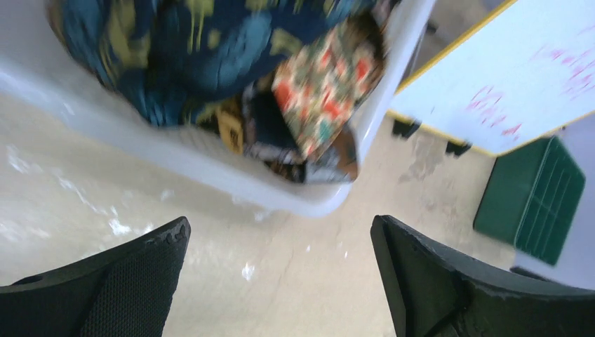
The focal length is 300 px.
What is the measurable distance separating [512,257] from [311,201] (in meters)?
0.790

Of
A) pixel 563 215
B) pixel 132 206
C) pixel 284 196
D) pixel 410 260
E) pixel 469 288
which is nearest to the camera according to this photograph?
pixel 469 288

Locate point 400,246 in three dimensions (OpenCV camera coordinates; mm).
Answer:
(40, 31, 122)

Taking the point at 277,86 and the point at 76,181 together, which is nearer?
the point at 277,86

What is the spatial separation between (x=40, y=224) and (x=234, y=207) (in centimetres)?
16.2

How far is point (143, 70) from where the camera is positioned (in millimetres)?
137

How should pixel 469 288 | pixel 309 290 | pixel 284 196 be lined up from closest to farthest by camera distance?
pixel 469 288 → pixel 284 196 → pixel 309 290

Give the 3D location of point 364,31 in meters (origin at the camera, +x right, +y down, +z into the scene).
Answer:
(0.048, -0.106, 0.229)

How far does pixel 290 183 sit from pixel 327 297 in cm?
26.2

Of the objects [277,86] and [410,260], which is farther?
[277,86]

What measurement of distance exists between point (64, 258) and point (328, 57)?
26.8cm

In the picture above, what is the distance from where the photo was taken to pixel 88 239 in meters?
0.257

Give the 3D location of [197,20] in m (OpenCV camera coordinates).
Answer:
(-0.057, -0.082, 0.163)

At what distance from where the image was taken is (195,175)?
0.633 feet

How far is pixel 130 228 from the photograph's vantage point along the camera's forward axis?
10.75 inches

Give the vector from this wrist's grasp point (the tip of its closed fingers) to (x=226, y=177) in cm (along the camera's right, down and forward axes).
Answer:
(-4.3, -2.1, 5.5)

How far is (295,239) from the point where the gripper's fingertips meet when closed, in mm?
239

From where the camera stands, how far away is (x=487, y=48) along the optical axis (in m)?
0.316

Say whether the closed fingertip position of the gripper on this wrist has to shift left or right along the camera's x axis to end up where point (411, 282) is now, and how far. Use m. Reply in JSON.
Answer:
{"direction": "right", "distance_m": 0.048}

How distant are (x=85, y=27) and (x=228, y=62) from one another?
0.220 ft

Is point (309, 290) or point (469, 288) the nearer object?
point (469, 288)

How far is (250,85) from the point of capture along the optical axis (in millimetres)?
176

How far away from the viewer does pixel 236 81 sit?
0.169 meters

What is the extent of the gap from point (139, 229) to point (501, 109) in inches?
18.94

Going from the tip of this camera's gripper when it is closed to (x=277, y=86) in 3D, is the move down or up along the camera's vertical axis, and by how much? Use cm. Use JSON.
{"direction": "up", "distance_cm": 7.5}

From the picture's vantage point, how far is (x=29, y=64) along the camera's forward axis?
5.85 inches

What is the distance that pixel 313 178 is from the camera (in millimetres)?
226
